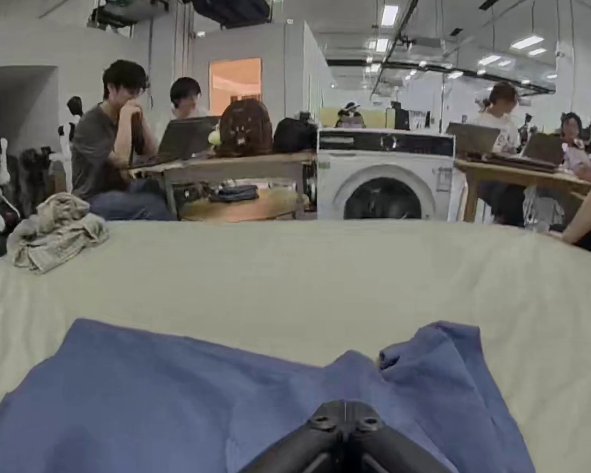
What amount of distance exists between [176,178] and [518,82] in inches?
310.54

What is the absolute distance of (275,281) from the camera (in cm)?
56.0

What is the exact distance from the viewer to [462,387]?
25.3 cm

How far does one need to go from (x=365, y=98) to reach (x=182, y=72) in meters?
4.25

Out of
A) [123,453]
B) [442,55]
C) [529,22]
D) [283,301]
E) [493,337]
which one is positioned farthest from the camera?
[442,55]

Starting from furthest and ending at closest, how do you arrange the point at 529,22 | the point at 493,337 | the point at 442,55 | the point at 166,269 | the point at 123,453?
the point at 442,55 > the point at 529,22 > the point at 166,269 > the point at 493,337 > the point at 123,453

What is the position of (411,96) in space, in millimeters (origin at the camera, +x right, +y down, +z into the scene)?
(2743, -3535, 6830)

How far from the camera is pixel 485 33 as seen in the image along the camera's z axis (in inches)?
230.20

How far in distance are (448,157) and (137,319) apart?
1226 mm

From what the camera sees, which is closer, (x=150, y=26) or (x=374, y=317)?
(x=374, y=317)

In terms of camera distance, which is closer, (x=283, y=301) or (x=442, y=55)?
(x=283, y=301)

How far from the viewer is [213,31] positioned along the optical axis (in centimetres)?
533.3

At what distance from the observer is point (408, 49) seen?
644.4 cm

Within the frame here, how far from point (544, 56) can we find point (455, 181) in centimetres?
696.6

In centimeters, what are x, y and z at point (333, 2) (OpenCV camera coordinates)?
(60.9, -524.1, 567.8)

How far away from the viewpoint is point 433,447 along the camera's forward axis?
0.691 ft

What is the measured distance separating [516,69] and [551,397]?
843.9 cm

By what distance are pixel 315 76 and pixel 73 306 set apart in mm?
6926

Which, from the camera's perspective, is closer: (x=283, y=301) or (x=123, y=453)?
(x=123, y=453)

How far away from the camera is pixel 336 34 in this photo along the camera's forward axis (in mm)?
6480

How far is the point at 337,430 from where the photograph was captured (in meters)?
0.08

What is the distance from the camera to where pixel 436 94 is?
672.0cm

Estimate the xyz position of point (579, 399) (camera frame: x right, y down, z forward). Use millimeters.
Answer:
(327, 186, 217)
